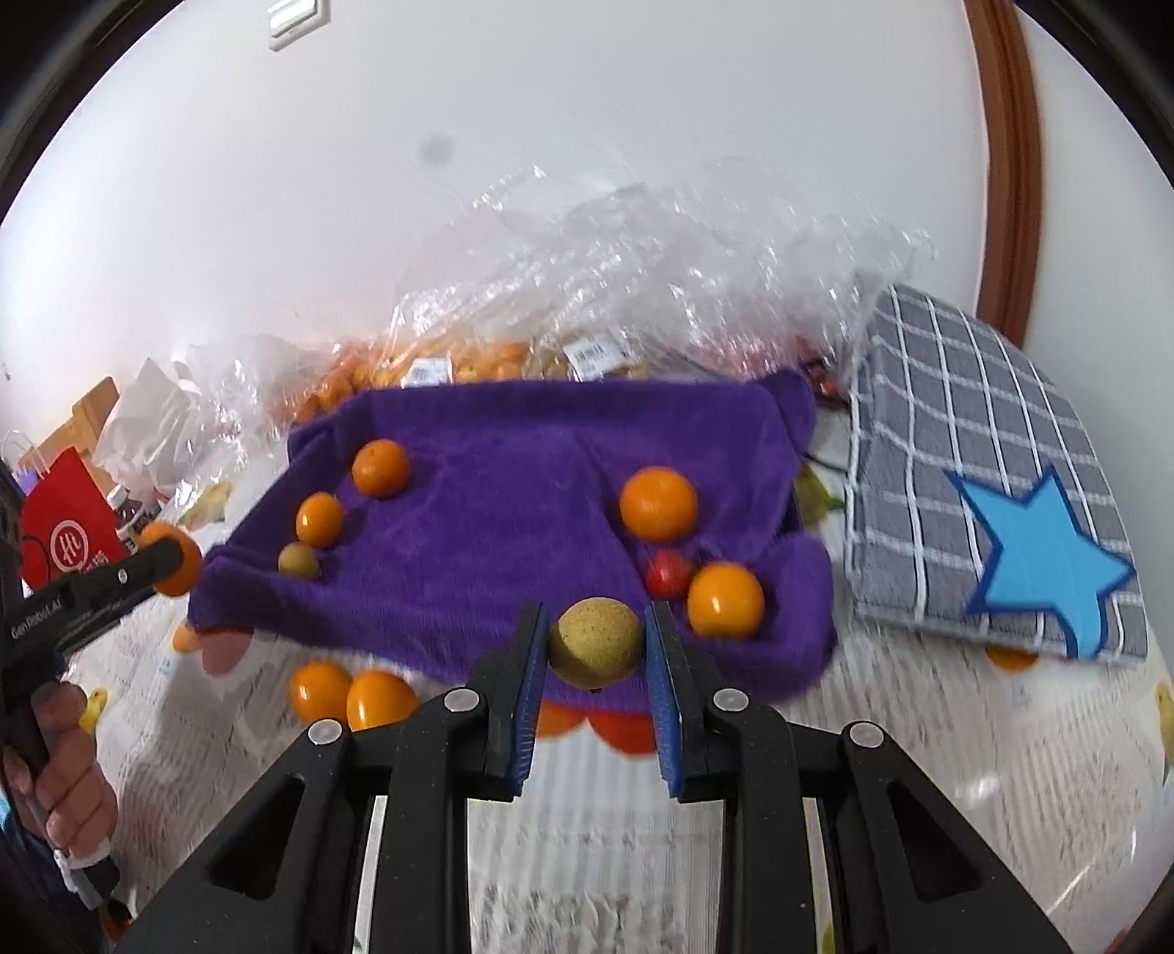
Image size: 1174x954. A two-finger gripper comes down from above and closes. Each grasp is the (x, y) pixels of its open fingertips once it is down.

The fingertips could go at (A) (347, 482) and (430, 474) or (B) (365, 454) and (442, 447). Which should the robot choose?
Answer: A

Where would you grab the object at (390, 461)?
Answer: [[346, 501], [425, 460]]

